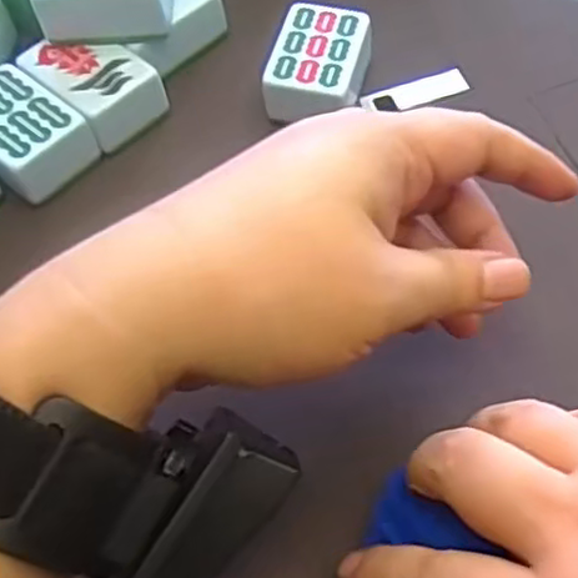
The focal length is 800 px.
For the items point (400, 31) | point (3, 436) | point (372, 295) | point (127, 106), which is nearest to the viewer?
point (3, 436)

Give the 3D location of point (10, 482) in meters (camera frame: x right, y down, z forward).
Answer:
(-0.060, 0.043, 0.188)

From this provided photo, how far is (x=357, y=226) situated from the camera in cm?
21.1

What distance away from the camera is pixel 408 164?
8.97 inches

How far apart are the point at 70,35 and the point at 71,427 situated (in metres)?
0.222

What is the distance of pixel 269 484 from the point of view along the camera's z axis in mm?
232

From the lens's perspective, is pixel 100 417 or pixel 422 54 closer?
pixel 100 417

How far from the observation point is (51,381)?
0.629 ft

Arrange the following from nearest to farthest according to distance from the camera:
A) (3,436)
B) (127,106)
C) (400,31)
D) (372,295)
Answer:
(3,436) < (372,295) < (127,106) < (400,31)

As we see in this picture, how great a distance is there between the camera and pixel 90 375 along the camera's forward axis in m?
0.193

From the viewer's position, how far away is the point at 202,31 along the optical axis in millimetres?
380

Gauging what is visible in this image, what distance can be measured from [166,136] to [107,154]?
0.031m

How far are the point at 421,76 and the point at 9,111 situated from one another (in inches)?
7.14

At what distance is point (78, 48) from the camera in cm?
36.8

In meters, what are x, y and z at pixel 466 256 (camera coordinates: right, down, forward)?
(0.054, -0.010, 0.241)

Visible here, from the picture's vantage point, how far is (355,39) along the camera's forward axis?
0.359 meters

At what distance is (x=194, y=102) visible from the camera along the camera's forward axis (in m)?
0.385

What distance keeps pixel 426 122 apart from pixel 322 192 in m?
0.045

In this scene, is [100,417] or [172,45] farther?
[172,45]

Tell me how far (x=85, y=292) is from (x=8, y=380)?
0.025 meters

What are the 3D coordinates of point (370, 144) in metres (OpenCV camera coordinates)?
(0.023, -0.040, 0.222)

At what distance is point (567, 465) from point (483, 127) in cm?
10.5

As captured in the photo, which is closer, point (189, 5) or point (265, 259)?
point (265, 259)
